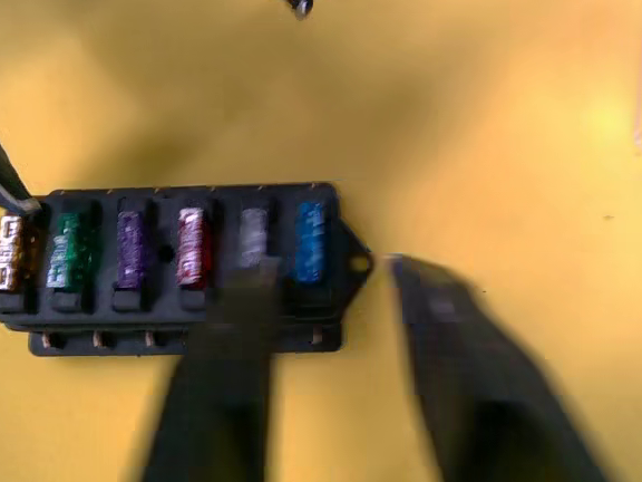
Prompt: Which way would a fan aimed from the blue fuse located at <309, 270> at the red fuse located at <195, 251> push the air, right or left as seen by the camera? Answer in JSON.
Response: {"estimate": "left"}

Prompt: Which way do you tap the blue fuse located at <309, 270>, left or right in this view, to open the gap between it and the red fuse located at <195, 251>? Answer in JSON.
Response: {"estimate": "right"}

